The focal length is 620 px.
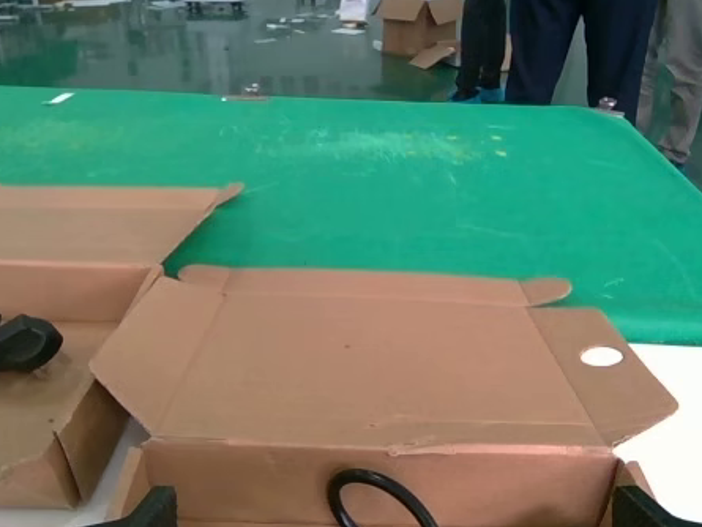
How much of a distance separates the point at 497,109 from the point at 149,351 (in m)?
0.731

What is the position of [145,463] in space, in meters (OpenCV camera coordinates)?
(-0.103, 0.101, 0.312)

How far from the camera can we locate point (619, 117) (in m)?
0.909

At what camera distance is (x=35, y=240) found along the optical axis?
531mm

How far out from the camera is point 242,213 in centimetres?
63.3

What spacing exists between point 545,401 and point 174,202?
0.447 m

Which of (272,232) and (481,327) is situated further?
(272,232)

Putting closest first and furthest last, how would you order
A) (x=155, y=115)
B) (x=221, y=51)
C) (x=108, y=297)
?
(x=108, y=297)
(x=155, y=115)
(x=221, y=51)

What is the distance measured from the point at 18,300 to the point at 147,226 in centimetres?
13.3

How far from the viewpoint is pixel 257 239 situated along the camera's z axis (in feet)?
1.918

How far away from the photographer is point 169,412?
331 millimetres

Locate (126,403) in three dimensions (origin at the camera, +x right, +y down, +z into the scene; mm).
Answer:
(-118, 73, 326)

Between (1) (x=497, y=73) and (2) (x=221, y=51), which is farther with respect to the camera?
(2) (x=221, y=51)

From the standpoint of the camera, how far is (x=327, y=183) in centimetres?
69.9

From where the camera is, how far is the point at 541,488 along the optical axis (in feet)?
1.045

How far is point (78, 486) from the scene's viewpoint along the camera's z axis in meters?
0.333

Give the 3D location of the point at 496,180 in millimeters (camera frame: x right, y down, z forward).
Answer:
(167, -95, 708)

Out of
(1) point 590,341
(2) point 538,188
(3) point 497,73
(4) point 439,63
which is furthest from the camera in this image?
(4) point 439,63

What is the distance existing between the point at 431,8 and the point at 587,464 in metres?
4.431

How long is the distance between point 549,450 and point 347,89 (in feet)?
12.162

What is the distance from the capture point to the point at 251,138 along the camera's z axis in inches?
32.78

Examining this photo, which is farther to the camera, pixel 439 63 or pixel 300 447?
pixel 439 63

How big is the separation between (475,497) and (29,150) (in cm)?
72.5
